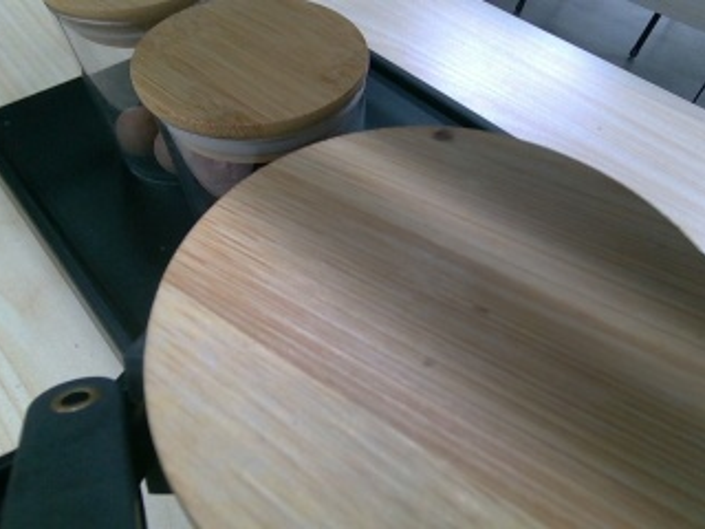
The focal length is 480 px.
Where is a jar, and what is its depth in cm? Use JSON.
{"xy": [104, 25], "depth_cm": 16.0}
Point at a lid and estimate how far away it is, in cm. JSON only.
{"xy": [250, 69], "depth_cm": 13.4}
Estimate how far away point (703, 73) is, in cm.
137.1
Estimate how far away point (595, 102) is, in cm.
29.8
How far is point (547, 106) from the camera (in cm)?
29.3
